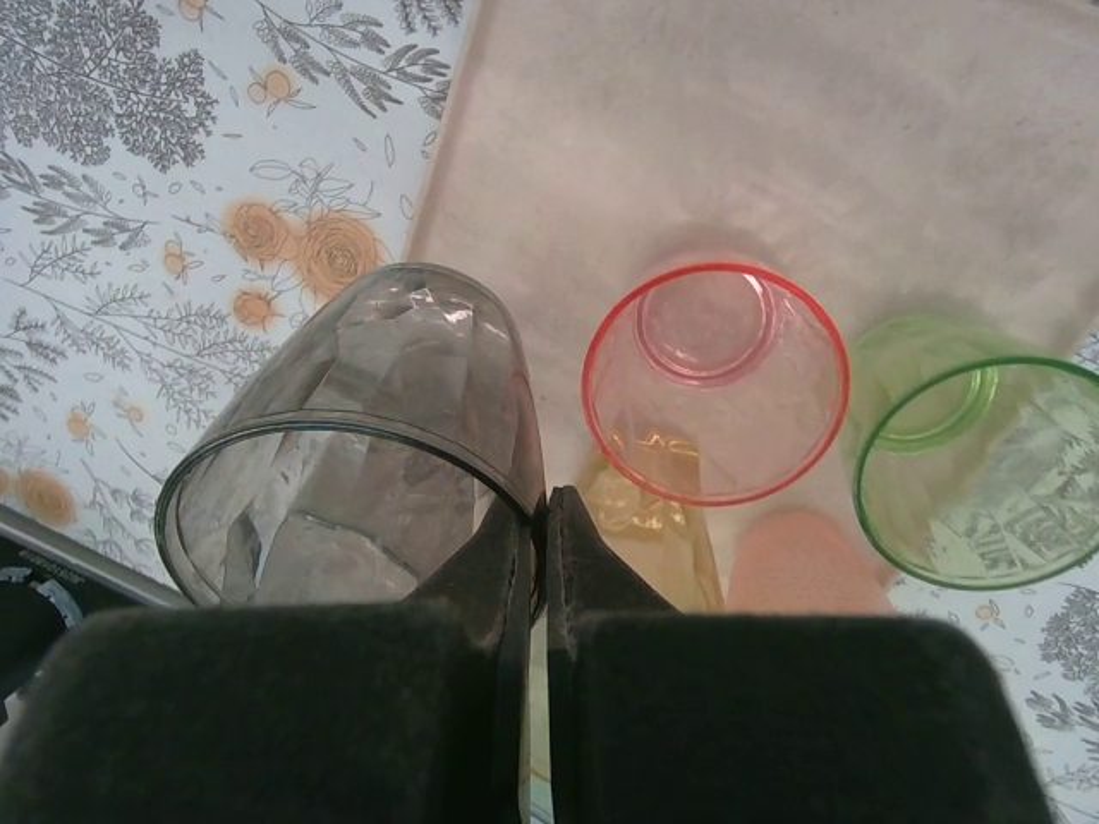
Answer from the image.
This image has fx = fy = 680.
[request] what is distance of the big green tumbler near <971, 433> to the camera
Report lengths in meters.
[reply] The depth is 0.294 m.
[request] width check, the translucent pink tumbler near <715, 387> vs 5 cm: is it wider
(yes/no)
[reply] yes
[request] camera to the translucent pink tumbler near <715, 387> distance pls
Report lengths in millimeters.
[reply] It's about 308 mm away.
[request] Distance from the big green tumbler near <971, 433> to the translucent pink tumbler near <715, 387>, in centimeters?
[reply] I'd say 11.2 cm.
